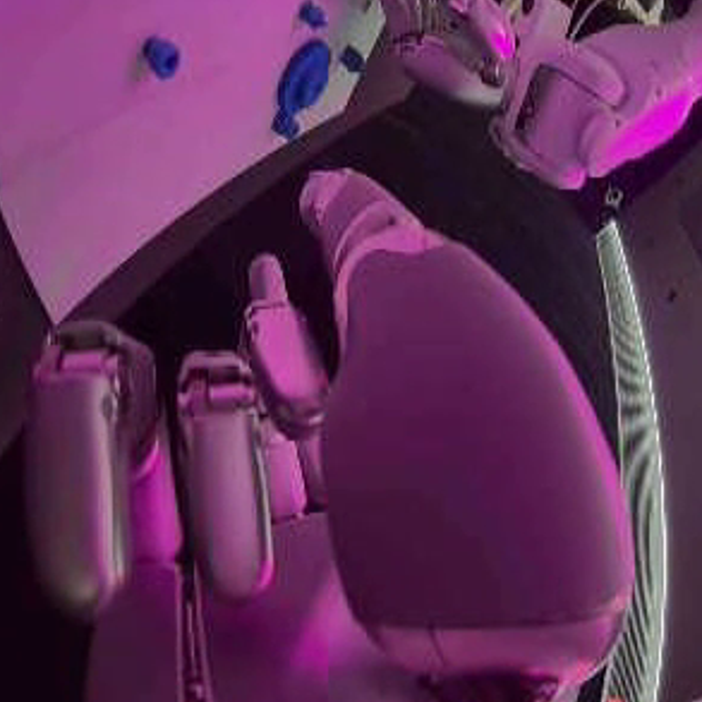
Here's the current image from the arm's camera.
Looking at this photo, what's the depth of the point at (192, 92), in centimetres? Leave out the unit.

15.1

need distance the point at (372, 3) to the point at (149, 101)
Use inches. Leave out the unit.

9.5

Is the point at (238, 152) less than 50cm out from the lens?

Yes.

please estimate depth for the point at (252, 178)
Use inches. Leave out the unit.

12.8

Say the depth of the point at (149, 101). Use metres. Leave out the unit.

0.126

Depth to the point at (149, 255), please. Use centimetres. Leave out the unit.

23.9

